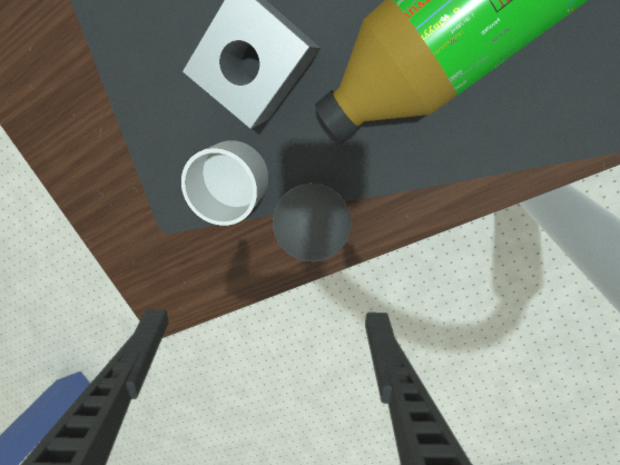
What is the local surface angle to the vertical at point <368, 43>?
38 deg.
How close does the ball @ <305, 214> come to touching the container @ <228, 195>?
1.4 cm.
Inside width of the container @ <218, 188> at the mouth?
5.1 cm.
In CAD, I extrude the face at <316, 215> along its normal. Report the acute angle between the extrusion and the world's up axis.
35 deg.
